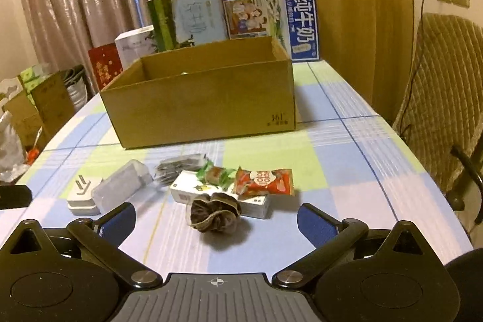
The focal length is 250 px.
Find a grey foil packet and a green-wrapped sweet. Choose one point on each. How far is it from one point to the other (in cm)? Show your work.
Grey foil packet: at (181, 166), depth: about 36.5 cm
Green-wrapped sweet: at (215, 174), depth: about 30.7 cm
Difference across the image: about 5.1 cm
Depth difference = 36.5 - 30.7 = 5.8 cm
Total distance = sqrt(difference across the image^2 + depth difference^2) = sqrt(5.1^2 + 5.8^2) = 7.7 cm
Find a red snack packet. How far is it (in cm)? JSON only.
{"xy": [263, 181], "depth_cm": 27.6}
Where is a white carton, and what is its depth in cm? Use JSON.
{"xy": [189, 186], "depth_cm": 31.8}
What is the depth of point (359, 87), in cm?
84.8
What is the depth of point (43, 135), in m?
1.130
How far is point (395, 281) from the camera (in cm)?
4.5
